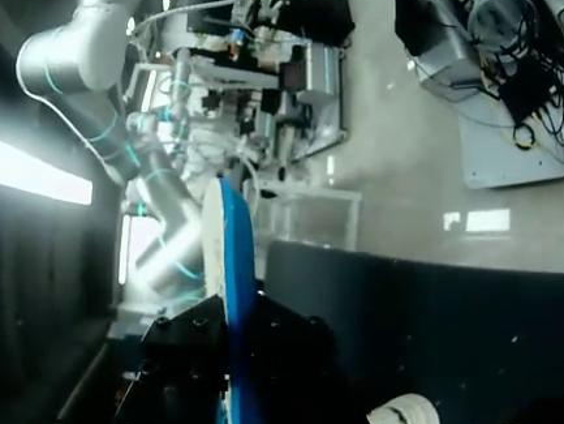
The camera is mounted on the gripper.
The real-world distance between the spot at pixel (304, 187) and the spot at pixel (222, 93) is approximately 2.49 m.
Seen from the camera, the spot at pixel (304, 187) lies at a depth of 1.48 m.
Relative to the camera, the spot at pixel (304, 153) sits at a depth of 2.27 m.
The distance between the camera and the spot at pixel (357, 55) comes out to 1.61 m.
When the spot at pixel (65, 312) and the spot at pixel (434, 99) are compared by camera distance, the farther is the spot at pixel (65, 312).
